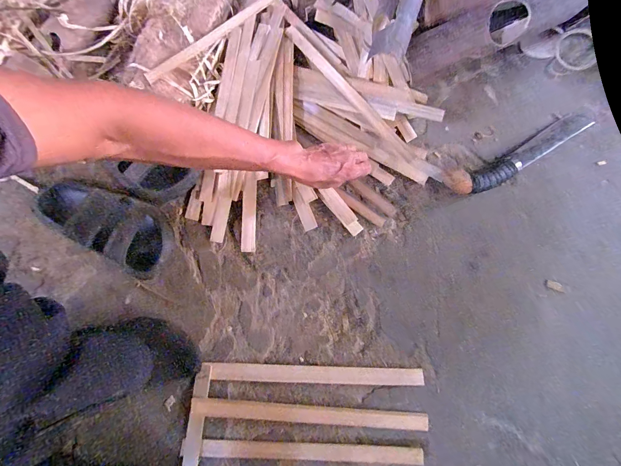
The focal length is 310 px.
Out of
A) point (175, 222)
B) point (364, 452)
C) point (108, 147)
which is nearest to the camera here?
point (108, 147)

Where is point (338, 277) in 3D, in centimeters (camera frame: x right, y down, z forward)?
(4.7, 7.4, 51.0)

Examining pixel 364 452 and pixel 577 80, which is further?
pixel 577 80

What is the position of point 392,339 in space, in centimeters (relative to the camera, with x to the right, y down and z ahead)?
(12.9, 16.8, 48.8)

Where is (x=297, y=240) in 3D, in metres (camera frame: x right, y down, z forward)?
(-0.021, 0.012, 0.516)

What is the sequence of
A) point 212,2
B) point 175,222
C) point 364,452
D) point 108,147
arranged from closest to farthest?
1. point 108,147
2. point 364,452
3. point 175,222
4. point 212,2

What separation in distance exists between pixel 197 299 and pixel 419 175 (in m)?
0.429

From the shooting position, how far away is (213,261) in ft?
1.674

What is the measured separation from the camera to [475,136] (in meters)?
0.572

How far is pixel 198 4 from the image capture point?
22.78 inches

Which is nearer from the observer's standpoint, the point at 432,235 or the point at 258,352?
the point at 258,352

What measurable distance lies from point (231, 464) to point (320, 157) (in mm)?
456

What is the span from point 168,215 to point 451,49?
57.0 centimetres

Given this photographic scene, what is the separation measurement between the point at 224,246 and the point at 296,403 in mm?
266

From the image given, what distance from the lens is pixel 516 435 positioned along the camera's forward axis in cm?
47.4

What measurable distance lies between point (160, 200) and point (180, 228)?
56 millimetres

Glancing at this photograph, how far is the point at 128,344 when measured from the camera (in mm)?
445

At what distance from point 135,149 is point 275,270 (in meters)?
0.276

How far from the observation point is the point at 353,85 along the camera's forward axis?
22.44 inches

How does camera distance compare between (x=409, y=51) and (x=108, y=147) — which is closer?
(x=108, y=147)

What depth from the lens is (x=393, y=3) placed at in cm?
53.4

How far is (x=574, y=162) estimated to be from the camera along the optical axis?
561 millimetres

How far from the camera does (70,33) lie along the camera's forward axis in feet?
1.867
